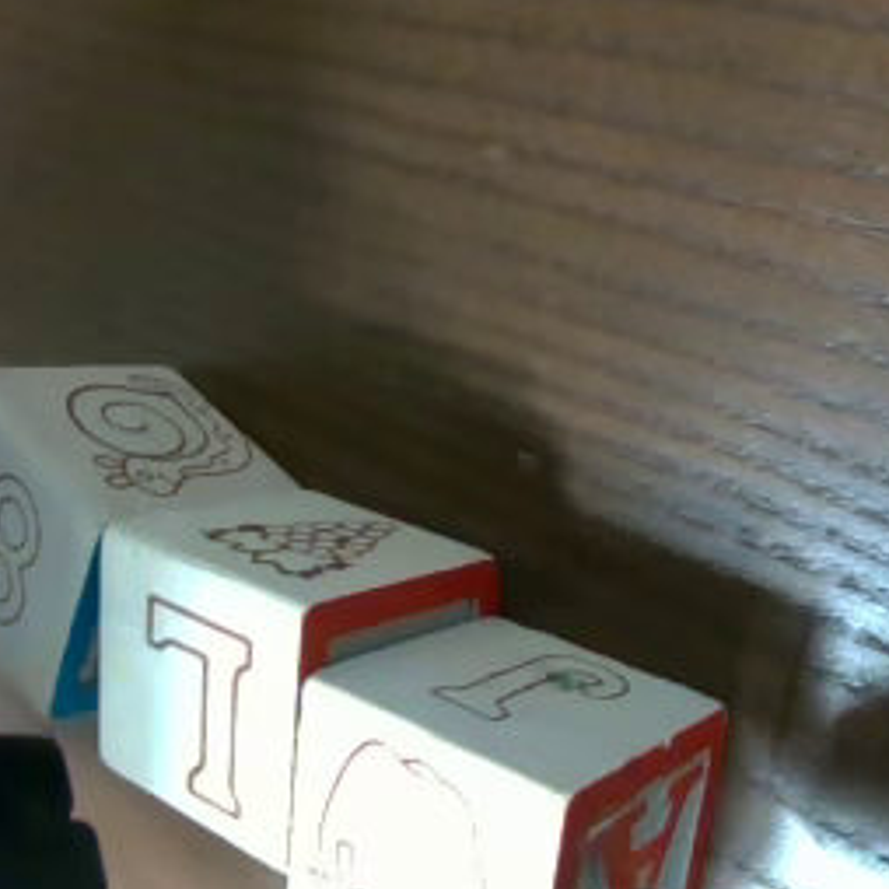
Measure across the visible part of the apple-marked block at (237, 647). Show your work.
Real size ~ 3.8 cm
Edge pixels: (127, 780), (353, 508)
Apparent size = sqrt((353 - 127)**2 + (780 - 508)**2) = 354 px
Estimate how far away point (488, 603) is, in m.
0.13
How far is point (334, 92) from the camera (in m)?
0.13
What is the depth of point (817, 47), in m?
0.10
